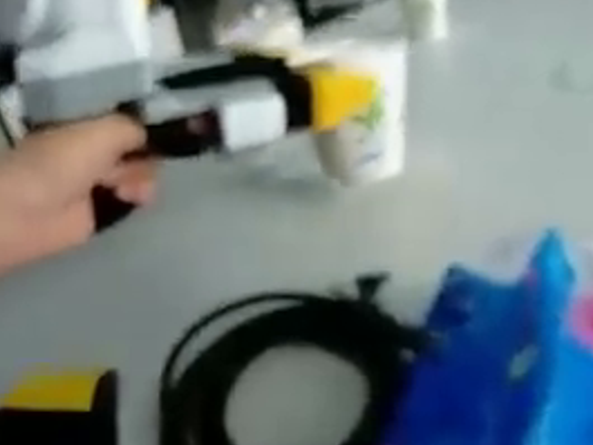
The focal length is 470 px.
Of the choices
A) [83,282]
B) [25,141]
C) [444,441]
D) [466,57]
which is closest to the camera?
[444,441]

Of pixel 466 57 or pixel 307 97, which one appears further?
pixel 466 57

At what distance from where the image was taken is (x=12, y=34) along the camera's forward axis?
0.533 ft

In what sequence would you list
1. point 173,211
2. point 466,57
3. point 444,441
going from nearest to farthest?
point 444,441
point 173,211
point 466,57

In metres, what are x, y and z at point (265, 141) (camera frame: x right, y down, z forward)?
(-0.015, -0.037, 0.219)

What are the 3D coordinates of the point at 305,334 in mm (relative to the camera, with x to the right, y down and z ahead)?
(3, 53, 220)

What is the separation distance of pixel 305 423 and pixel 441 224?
0.459 ft

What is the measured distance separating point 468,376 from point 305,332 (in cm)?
8.2

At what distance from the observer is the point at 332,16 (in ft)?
9.516

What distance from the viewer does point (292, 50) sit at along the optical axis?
0.301m

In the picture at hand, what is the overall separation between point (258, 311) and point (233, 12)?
0.194m

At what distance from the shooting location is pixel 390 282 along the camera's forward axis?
24.2 cm

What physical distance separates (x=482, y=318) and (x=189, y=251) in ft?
0.659

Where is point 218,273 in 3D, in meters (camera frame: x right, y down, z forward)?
(-0.048, 0.032, 0.289)

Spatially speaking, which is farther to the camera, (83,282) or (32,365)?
(83,282)

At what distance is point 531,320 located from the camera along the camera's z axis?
0.160 meters

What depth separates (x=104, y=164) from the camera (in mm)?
203

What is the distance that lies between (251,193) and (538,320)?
0.245 metres

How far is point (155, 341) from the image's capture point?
0.255 meters

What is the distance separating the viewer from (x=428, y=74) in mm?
463

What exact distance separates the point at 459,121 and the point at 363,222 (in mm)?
140

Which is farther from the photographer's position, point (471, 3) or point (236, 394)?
point (471, 3)

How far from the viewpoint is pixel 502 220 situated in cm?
25.3
